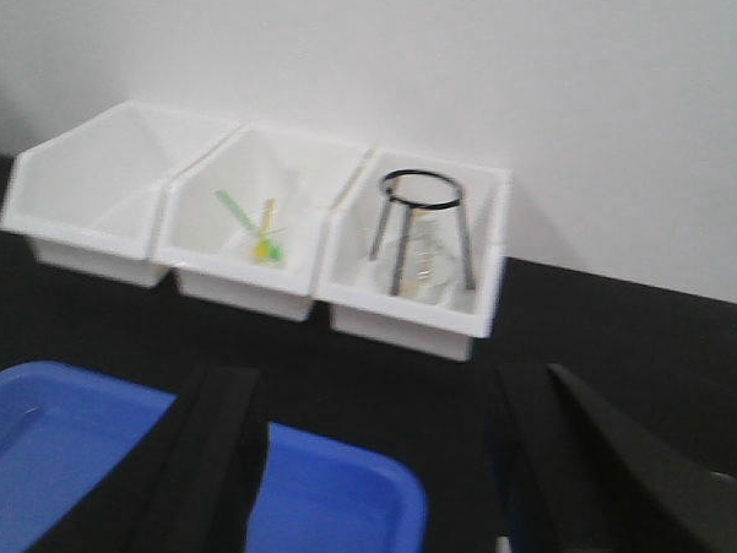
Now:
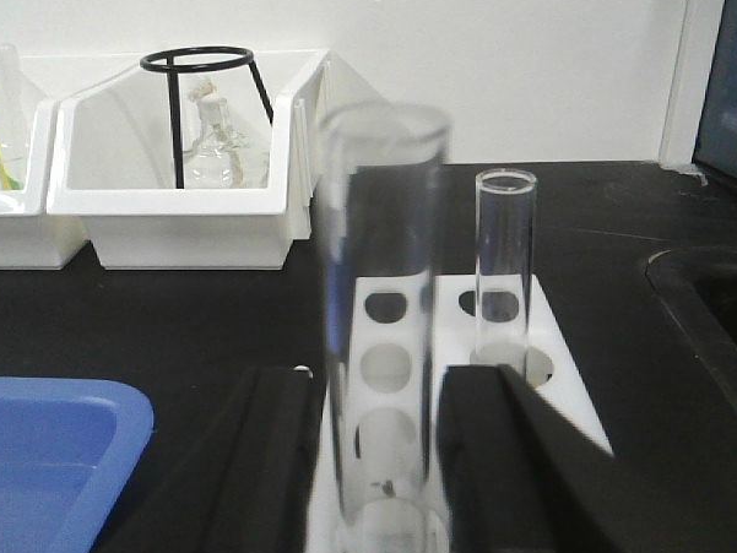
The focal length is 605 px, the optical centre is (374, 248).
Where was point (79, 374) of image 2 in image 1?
[335, 430]
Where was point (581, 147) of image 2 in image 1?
[710, 287]
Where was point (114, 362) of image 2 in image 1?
[356, 425]
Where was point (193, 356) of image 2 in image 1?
[409, 433]
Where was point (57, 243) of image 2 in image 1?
[304, 309]
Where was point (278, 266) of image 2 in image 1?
[464, 360]
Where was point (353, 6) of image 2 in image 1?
[544, 144]
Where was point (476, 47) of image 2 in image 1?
[639, 193]
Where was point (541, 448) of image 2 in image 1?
on the gripper
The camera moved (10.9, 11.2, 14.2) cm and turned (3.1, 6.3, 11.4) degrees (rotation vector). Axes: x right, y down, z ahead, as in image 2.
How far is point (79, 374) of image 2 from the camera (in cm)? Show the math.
In image 1: (335, 430)
Lens distortion: small
Without the rotation = (335, 430) rotated by (-3.1, -6.3, -11.4) degrees = (308, 479)
Disparity in x = 308 - 79 = 229 px
Pixels from centre = 308 - 374 = -66 px
Depth = (focal length * move right - pixels from centre * move ahead) / disparity = (605 * 10.9 - (-66) * 14.2) / 229 = (6594.5 - (-937.2)) / 229 = 7531.7 / 229 = 32.9 cm
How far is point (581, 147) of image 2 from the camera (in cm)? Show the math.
In image 1: (710, 287)
Lens distortion: small
Without the rotation = (710, 287) rotated by (-3.1, -6.3, -11.4) degrees = (633, 259)
Disparity in y = 259 - 147 = 112 px
Pixels from centre = 259 - 248 = 11 px
Depth = (focal length * move down - pixels from centre * move ahead) / disparity = (605 * 11.2 - 11 * 14.2) / 112 = (6776 - 156.2) / 112 = 6619.8 / 112 = 59.1 cm
